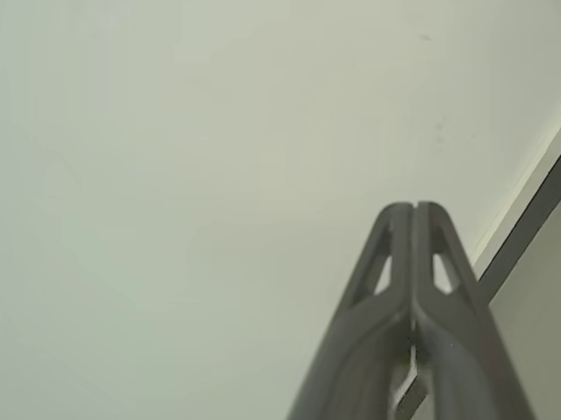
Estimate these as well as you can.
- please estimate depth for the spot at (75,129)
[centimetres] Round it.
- 68 centimetres.
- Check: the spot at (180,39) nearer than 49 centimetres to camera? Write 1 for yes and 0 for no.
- 0
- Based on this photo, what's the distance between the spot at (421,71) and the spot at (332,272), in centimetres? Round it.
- 30 centimetres.
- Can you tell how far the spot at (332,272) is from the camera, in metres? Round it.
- 0.79 metres.
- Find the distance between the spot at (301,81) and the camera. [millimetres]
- 641 millimetres.
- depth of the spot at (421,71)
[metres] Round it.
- 0.63 metres.
